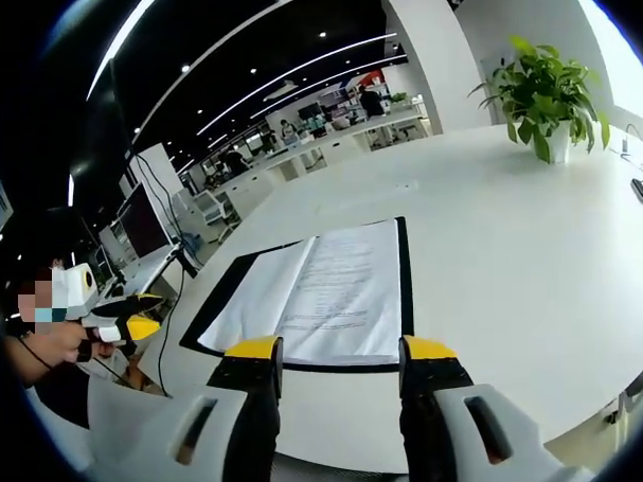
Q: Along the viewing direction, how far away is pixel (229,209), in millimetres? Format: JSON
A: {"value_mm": 3251}
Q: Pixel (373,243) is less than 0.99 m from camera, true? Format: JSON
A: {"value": true}
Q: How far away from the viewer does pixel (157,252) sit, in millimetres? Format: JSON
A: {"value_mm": 614}
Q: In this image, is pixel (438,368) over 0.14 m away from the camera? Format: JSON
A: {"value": false}
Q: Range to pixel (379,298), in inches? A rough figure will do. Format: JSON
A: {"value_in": 11}
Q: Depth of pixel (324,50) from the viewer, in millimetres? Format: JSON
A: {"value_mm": 3637}
